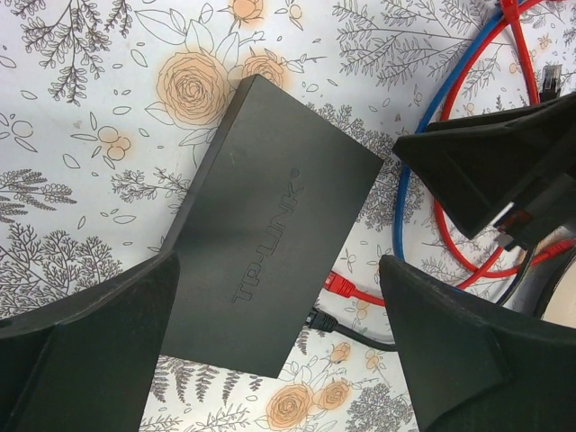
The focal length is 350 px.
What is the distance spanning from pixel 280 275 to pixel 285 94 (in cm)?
10.4

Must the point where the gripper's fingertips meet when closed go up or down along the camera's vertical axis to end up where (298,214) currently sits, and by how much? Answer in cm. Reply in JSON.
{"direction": "up", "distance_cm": 2.1}

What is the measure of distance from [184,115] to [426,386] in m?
0.170

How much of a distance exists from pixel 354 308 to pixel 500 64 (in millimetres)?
231

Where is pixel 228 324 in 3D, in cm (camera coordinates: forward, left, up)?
(20.6, 3.1, -6.1)

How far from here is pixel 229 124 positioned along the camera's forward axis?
18.3 centimetres

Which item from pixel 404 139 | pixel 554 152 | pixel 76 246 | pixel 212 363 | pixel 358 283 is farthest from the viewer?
pixel 358 283

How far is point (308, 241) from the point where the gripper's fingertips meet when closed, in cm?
6.9

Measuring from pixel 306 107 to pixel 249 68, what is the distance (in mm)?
41

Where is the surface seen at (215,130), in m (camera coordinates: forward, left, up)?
(0.203, 0.038, 0.051)

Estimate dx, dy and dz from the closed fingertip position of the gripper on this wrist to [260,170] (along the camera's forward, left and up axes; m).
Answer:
(0.043, 0.010, 0.044)

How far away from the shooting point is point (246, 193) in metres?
0.192

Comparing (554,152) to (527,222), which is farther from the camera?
(527,222)

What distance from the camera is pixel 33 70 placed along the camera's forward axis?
162 millimetres

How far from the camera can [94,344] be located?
0.084 metres

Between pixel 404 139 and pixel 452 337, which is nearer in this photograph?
pixel 452 337

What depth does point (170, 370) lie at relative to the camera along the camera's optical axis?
0.225 meters

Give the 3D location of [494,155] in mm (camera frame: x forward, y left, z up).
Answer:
(188, -115, 34)

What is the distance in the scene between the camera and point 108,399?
0.299 feet

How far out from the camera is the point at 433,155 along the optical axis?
219mm

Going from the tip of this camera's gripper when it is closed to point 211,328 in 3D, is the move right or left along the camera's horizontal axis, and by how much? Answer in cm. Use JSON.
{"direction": "left", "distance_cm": 3.8}

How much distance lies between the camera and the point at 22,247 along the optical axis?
17.6cm

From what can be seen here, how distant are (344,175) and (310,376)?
0.162 metres

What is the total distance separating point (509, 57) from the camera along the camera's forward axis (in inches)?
11.30

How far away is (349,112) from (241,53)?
0.267 feet

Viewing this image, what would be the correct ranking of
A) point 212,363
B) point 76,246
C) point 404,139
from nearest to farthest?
point 76,246 < point 212,363 < point 404,139
